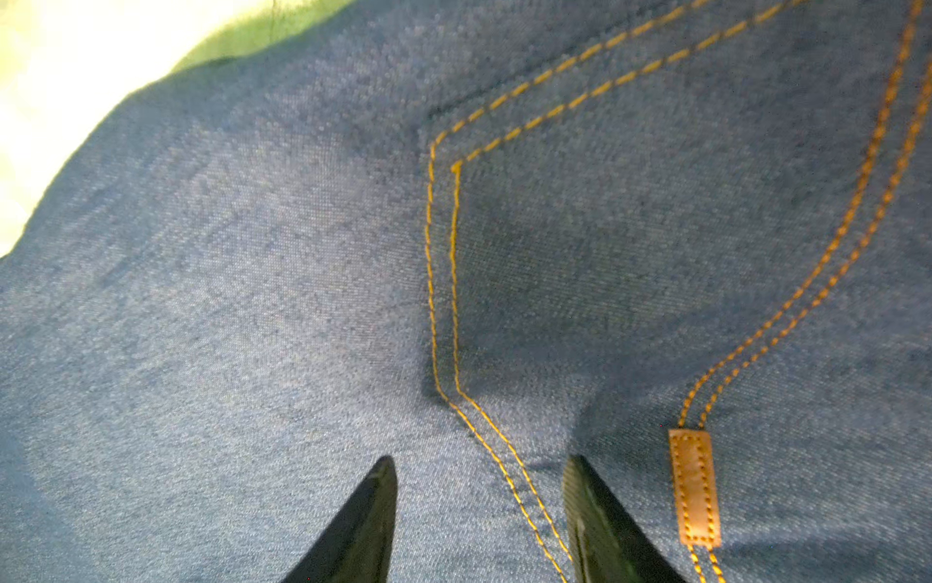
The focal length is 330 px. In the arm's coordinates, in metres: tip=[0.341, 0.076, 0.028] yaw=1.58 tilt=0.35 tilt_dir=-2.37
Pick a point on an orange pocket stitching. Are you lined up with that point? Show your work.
Orange pocket stitching: pixel (454, 264)
Spot straight below the gripper: (487, 435)
Offset right in the picture ~ -0.005 m
Offset up in the picture ~ 0.056 m
Picture right, in the arm's axes = (cos(yaw), sin(yaw)) = (cos(1.58), sin(1.58)) = (-0.009, 1.000)
Picture up, in the arm's axes = (-sin(yaw), cos(yaw)) = (-1.000, -0.009)
Move = offset right * picture right + offset up * picture up = -0.005 * (-0.009, 1.000) + 0.056 * (-1.000, -0.009) = (-0.056, -0.006) m
Goal = tip + move = (0.341, 0.076) + (-0.056, -0.006) = (0.285, 0.070) m
Distance to move = sqrt((-0.056)**2 + (-0.006)**2) = 0.056 m
Lined up (within 0.02 m)? 0.056 >= 0.02, so no
